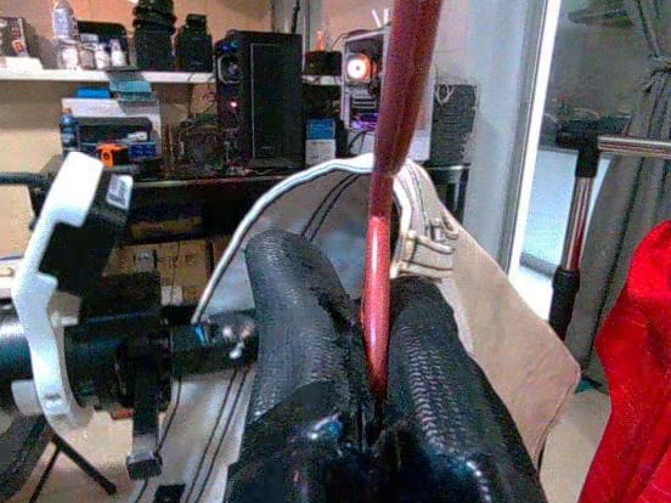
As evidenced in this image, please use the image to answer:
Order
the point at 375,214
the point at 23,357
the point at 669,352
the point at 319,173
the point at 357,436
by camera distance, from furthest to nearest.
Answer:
the point at 669,352
the point at 23,357
the point at 319,173
the point at 375,214
the point at 357,436

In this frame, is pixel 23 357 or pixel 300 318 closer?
pixel 300 318

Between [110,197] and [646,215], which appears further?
[646,215]

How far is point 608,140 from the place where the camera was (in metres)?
0.603

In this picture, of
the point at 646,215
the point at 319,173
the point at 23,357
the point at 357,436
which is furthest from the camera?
the point at 646,215

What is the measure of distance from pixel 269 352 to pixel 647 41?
147.9cm

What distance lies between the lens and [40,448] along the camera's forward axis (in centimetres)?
86.6

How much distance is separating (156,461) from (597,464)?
63.1 centimetres

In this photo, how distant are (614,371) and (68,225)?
657mm

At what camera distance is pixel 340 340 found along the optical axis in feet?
0.214

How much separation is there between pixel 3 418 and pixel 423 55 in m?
0.239

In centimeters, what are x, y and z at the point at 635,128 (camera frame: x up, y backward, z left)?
(31.4, -125.3, -76.0)

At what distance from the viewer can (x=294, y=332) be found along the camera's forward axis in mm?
67

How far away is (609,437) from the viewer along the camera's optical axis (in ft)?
2.058

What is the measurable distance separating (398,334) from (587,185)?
68.1 centimetres

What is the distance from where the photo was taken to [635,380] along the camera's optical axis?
0.581 metres

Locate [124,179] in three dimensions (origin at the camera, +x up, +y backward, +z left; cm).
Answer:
(3.2, -21.4, 9.4)

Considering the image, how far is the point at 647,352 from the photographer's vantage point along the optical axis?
558mm

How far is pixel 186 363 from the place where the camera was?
229 mm

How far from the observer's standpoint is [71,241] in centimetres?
18.5

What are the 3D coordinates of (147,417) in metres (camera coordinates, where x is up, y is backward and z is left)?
(-0.074, -0.215, 0.083)

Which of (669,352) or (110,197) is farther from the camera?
(669,352)
